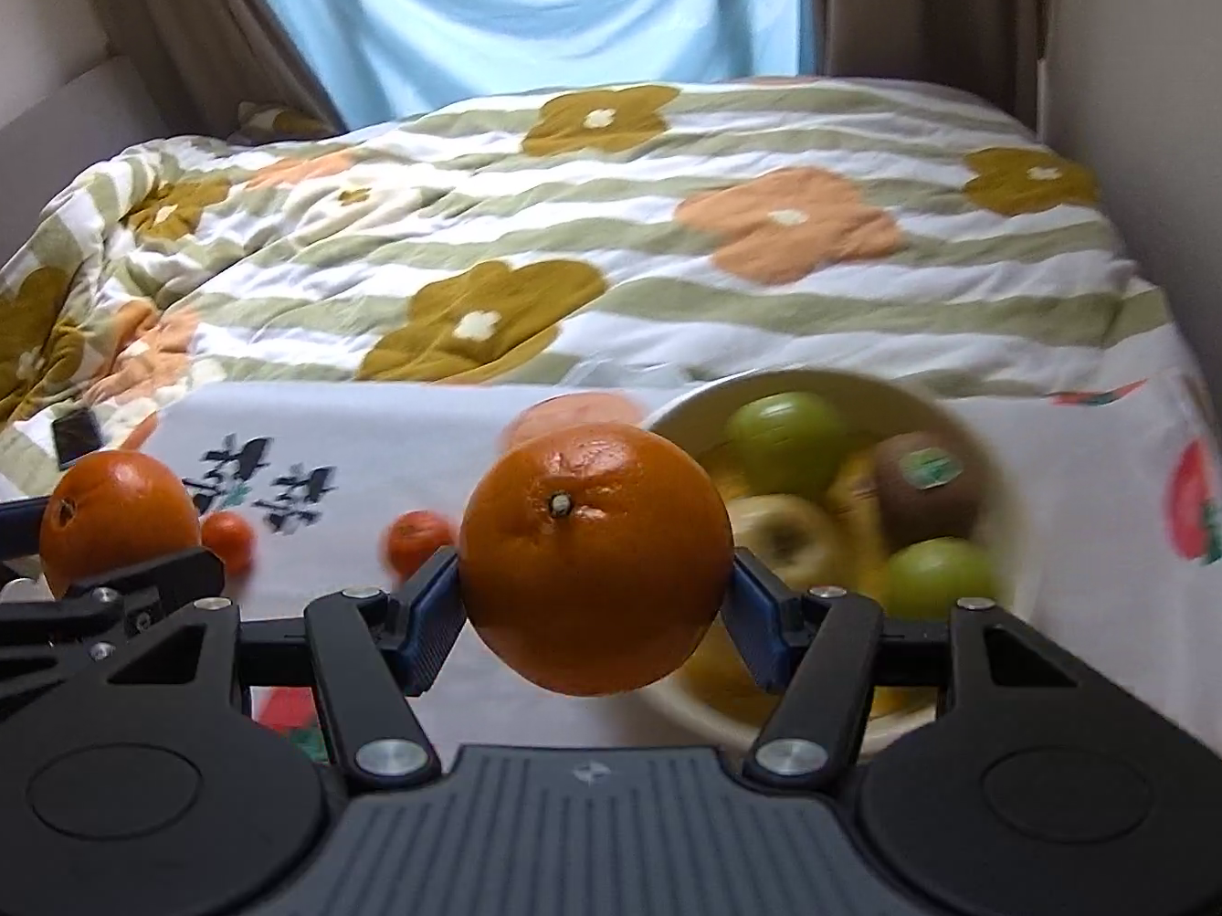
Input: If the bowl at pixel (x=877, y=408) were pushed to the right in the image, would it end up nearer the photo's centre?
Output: No.
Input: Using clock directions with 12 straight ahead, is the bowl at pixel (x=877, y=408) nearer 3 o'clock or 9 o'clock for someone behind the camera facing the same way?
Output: 3 o'clock.
